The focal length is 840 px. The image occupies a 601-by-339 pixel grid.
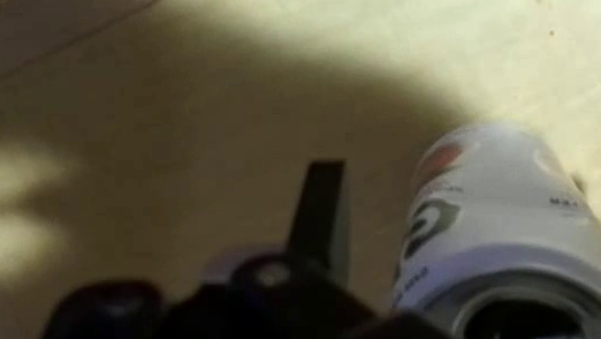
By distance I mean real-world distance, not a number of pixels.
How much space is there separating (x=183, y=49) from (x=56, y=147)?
0.061 metres

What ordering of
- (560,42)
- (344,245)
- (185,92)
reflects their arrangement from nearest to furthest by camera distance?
(344,245) → (560,42) → (185,92)

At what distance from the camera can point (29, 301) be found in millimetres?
342

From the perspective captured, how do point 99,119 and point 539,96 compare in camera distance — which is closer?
point 539,96

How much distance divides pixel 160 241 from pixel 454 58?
130 millimetres

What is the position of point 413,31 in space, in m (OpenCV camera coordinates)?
(0.041, -0.049, 0.297)

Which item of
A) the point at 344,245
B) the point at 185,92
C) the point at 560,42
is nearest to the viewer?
the point at 344,245

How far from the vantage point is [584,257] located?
0.554 feet

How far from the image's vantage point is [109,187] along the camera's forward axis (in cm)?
32.9

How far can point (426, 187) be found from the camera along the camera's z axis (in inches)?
9.61

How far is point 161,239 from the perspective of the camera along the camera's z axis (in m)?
0.332

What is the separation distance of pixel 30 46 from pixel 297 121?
0.101 metres

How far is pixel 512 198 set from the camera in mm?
201

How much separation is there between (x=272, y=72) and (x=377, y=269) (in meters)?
0.083

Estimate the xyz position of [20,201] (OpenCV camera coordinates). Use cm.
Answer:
(-10.2, 1.1, 33.4)

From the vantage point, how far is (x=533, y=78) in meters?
0.294

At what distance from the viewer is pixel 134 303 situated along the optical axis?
112 mm

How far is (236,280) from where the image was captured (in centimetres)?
11.7

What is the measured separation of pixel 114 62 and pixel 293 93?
6.6cm

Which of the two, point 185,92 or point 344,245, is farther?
point 185,92

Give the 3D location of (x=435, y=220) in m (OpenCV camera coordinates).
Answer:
(0.032, 0.012, 0.201)

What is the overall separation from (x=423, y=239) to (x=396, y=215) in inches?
4.74

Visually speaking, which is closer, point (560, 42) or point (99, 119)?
point (560, 42)
